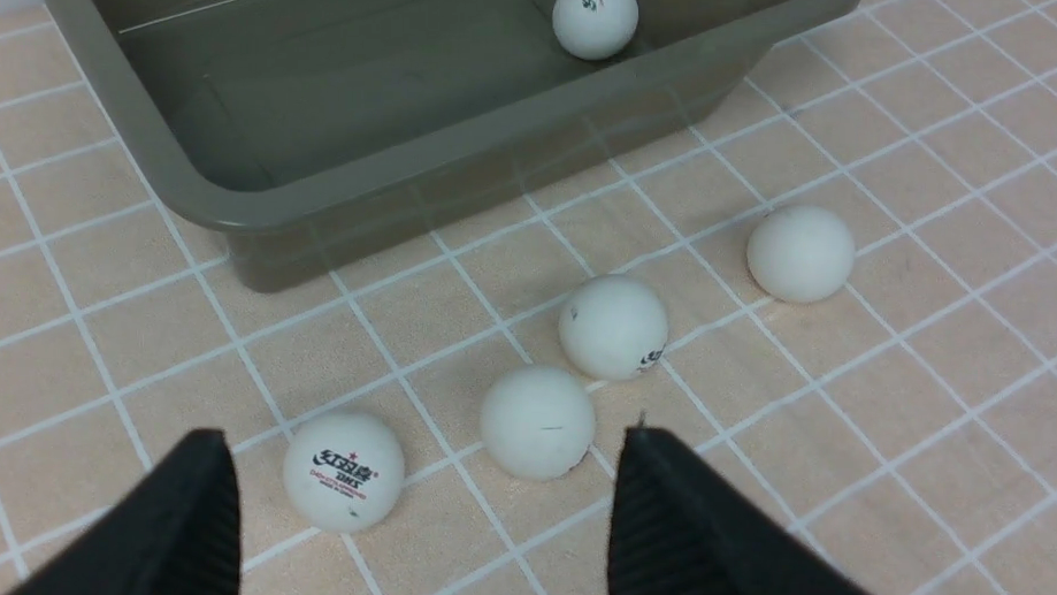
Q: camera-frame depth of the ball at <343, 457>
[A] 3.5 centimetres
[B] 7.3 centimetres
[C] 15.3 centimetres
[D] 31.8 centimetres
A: D
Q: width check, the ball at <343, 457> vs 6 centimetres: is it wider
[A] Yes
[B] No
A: B
